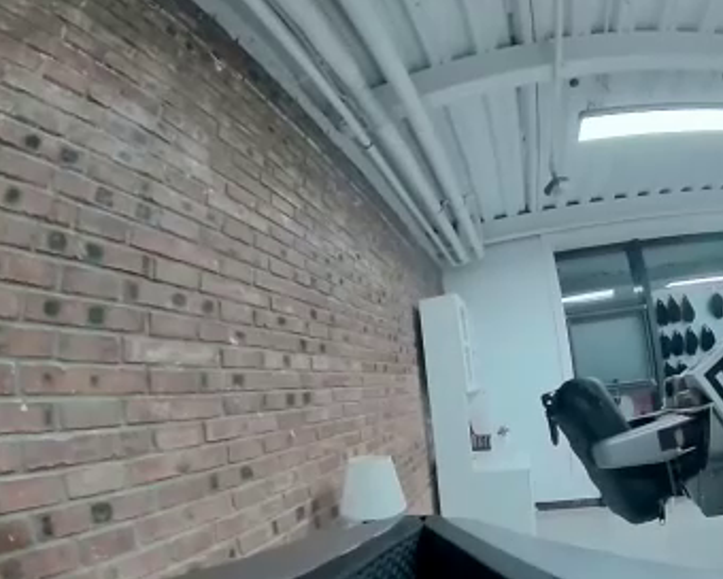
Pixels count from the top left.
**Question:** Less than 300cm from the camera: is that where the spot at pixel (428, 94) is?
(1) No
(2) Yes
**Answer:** (2) Yes

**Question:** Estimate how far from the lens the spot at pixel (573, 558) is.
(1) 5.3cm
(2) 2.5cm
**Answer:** (1) 5.3cm

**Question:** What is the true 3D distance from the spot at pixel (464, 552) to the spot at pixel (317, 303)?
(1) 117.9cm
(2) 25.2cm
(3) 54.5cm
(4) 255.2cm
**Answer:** (1) 117.9cm

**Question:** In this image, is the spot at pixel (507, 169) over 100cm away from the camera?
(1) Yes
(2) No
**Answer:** (1) Yes

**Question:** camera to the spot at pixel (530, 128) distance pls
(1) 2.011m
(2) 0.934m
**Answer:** (1) 2.011m

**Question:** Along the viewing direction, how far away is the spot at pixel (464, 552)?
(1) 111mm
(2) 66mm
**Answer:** (2) 66mm

